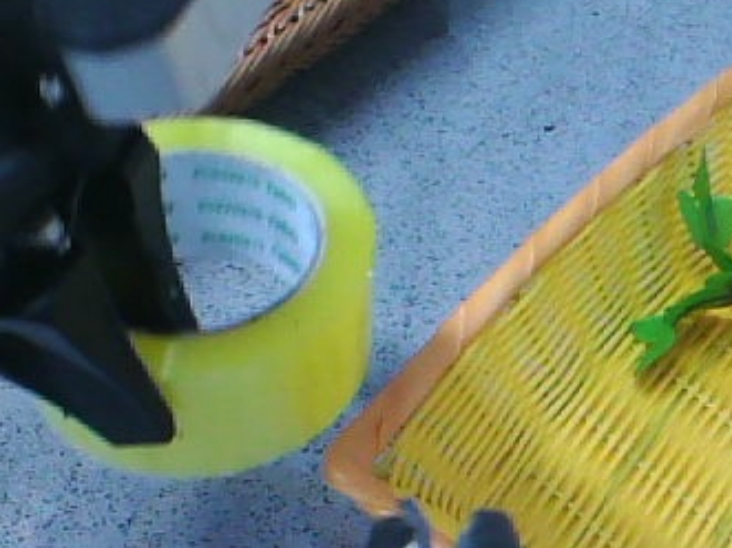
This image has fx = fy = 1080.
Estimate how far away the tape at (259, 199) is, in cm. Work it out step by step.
Actual size: about 10.9 cm
Opposite edges: (178, 476), (294, 137)
Size in the image = sqrt((294 - 178)^2 + (476 - 137)^2) = 358 px
Distance = focal length * actual size / size in the image = 1080 * 10.9 / 358 = 32.9 cm
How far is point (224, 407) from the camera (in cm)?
29.0
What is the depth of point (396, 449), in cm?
36.5
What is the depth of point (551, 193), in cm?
52.9
